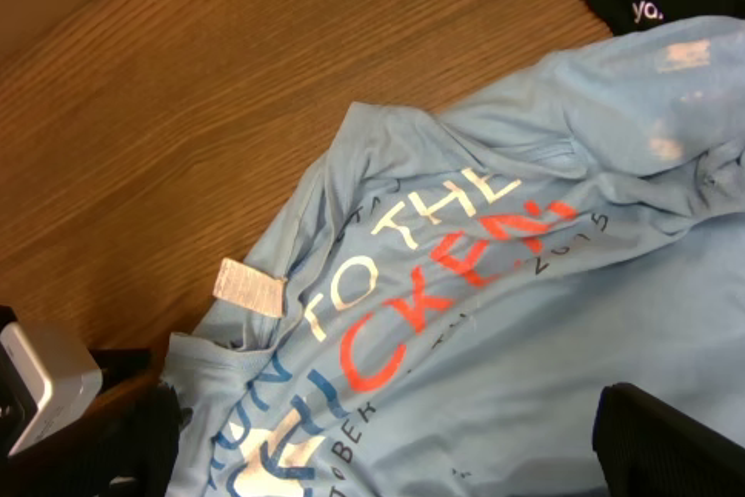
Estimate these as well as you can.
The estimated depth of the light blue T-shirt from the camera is 299 millimeters.
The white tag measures 26 millimeters across.
